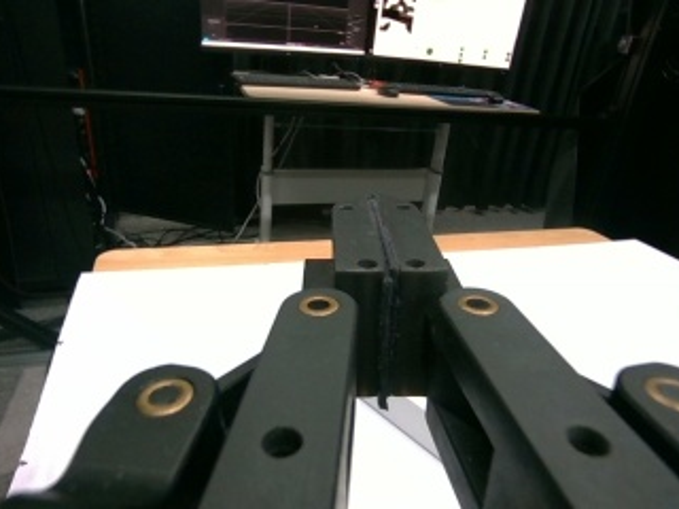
Quick one: depth of the spot at (45, 410)?
0.33 m
Distance of the spot at (60, 145) from the lens?
1.43 m
Camera-to-spot at (183, 196) range?
2.22 m
